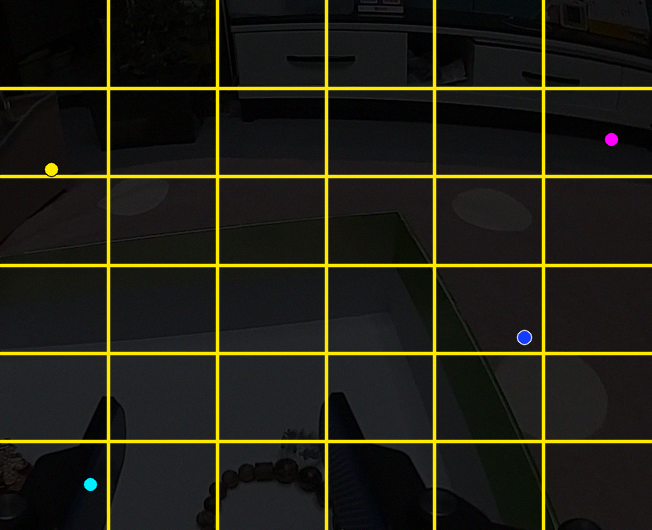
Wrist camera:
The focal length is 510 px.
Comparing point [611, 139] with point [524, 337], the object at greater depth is point [611, 139].
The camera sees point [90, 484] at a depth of 7.9 centimetres.
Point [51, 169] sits 44.1 centimetres from the camera.
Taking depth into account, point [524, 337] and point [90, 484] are 27.8 centimetres apart.
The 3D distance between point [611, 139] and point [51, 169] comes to 196.7 centimetres.
